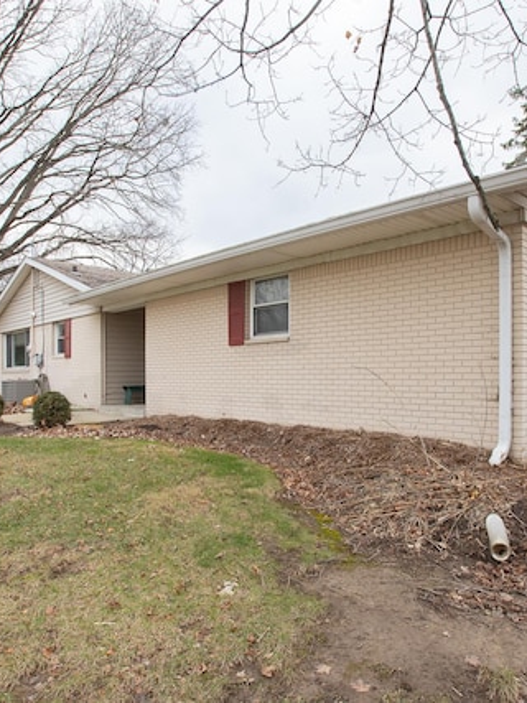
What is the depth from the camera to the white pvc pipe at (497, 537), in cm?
351.2
